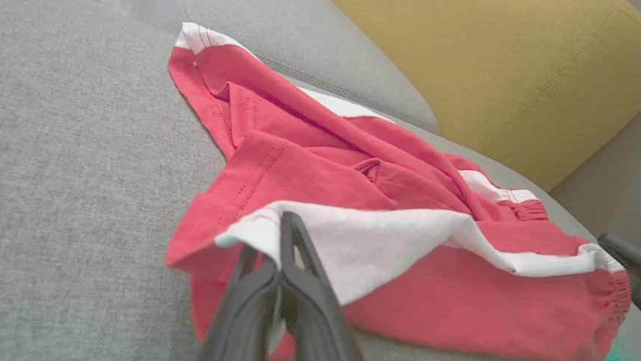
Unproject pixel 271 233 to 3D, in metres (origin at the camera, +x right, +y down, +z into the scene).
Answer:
(-0.013, 0.013, 0.091)

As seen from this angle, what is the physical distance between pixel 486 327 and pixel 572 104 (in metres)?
0.67

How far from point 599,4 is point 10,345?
2.780 feet

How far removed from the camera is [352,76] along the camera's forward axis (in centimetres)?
64.0

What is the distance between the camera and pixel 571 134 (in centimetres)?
75.2

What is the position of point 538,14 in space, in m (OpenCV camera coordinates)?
(0.397, -0.303, 0.711)

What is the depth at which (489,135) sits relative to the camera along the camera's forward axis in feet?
2.47

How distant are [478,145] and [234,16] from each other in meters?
0.52

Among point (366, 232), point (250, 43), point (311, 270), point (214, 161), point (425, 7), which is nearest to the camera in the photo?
point (311, 270)

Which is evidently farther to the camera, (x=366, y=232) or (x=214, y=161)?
(x=214, y=161)

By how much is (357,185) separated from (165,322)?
11.6cm

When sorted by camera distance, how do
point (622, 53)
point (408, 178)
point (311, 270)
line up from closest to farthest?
point (311, 270)
point (408, 178)
point (622, 53)

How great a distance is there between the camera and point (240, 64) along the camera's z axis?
23.7 cm

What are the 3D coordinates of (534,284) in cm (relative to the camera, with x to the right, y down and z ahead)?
(12.1, 5.9, 21.6)

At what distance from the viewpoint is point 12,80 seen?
0.514 ft

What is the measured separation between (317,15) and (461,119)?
381 mm

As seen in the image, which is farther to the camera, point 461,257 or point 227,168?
point 461,257

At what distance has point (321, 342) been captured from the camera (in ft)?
0.22

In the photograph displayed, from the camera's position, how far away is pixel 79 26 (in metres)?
0.23

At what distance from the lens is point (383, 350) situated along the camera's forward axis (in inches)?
6.38

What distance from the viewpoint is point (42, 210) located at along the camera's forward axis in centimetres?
11.9

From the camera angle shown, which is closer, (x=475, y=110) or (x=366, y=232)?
(x=366, y=232)

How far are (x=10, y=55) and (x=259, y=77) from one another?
139 mm
